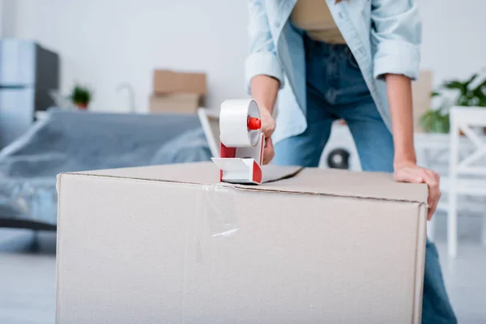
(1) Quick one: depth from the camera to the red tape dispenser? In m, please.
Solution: About 1.68 m
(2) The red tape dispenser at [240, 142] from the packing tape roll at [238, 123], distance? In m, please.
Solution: About 0.05 m
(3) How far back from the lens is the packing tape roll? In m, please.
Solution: About 1.65 m
